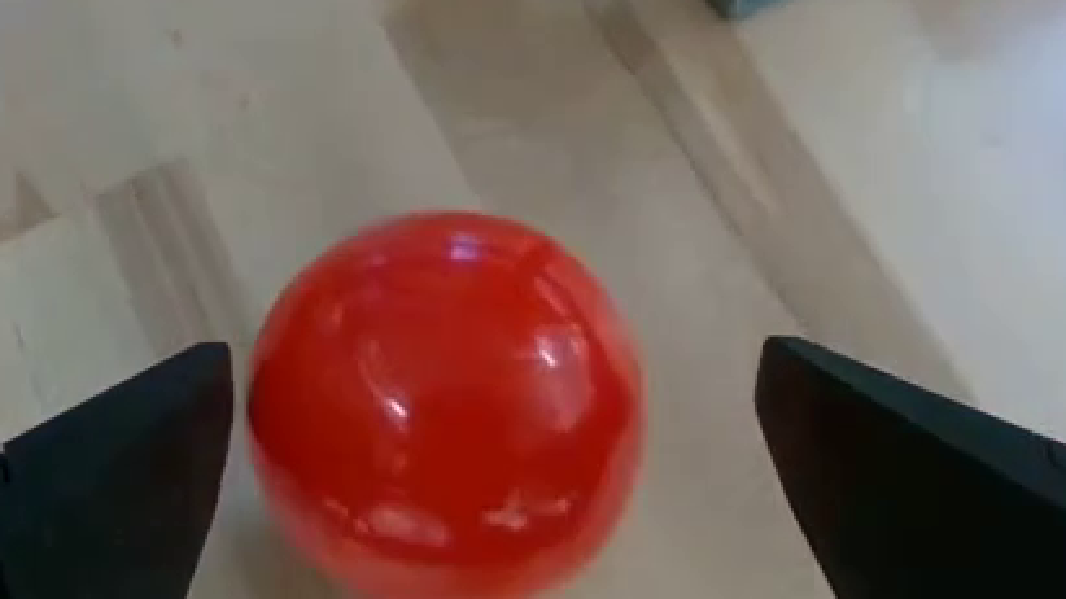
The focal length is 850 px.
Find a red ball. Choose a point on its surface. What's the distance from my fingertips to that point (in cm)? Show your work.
Where the fingertips would meet: pixel (516, 386), depth ≈ 10.9 cm
Red ball: pixel (447, 411), depth ≈ 9.9 cm
Forward = object depth - fingertip depth = 9.9 - 10.9 = -1.0 cm
Right of the fingertips ≈ -0.9 cm
Down from the fingertips ≈ 0.1 cm
Total distance = √(forward² + right² + down²) = √((-1.0)² + (-0.9)² + 0.1²) = 1.3 cm
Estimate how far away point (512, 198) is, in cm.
15.1
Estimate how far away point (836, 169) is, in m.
0.15
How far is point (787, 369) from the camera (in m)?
0.10
